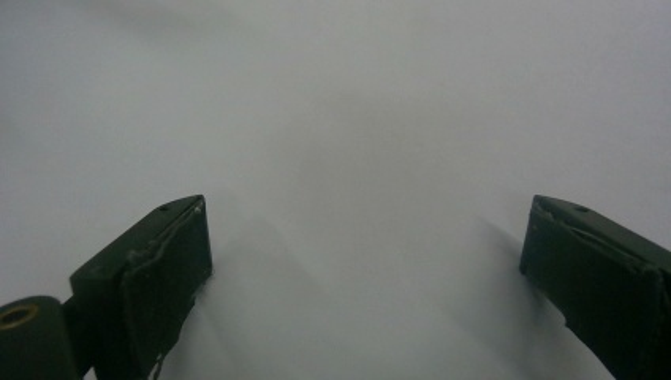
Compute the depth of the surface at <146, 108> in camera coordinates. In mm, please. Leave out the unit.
134
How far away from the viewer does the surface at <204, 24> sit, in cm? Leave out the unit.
15.8
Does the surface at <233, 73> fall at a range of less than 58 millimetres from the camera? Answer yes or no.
No
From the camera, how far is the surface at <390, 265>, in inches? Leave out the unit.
4.0
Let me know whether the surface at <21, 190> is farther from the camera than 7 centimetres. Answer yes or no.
Yes
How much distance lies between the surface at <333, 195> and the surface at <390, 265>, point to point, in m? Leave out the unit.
0.029
